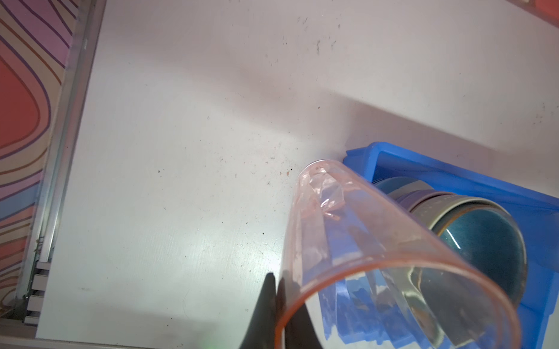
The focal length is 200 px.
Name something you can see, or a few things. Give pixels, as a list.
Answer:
- pink tumbler (363, 244)

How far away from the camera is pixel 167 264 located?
308 millimetres

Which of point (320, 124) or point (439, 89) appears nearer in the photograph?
point (320, 124)

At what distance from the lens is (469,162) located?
391mm

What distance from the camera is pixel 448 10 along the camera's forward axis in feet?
1.203

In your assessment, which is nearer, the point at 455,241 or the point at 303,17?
the point at 455,241

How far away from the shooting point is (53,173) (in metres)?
0.301

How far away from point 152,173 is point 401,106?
427 millimetres

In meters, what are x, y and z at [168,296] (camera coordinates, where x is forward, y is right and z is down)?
(0.311, -0.172, 0.176)

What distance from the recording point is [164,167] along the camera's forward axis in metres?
0.299

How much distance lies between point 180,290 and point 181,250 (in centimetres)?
6.0

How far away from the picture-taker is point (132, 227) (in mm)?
297

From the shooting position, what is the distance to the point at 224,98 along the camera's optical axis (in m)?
0.308

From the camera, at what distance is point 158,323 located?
0.311 meters

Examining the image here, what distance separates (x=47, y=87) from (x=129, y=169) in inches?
6.52

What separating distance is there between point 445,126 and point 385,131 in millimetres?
128

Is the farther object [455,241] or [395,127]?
[395,127]

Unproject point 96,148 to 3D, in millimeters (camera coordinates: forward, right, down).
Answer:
(283, -259, -34)
